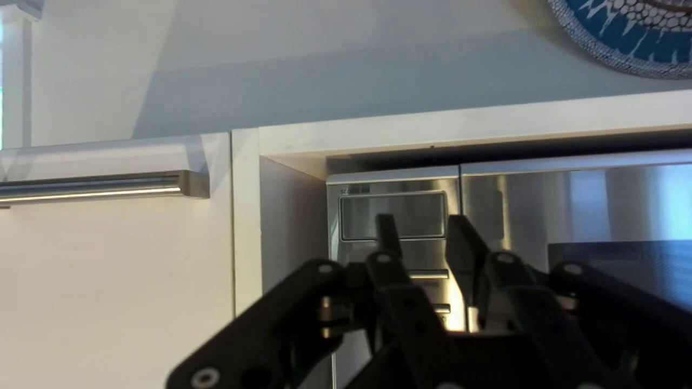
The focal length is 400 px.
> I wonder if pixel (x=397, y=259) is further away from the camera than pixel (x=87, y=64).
no
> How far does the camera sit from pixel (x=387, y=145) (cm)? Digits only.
24.7
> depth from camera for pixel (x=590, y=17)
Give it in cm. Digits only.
54.7
